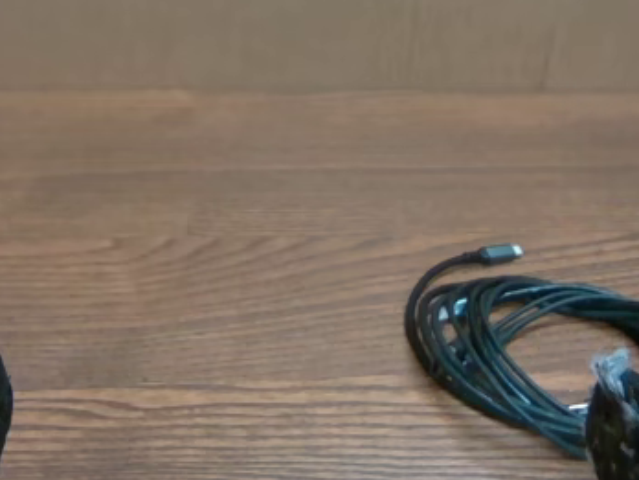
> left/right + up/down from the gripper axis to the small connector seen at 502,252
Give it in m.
Right 0.125 metres; down 0.137 metres.
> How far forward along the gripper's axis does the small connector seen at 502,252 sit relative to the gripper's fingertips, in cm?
~24.9 centimetres.
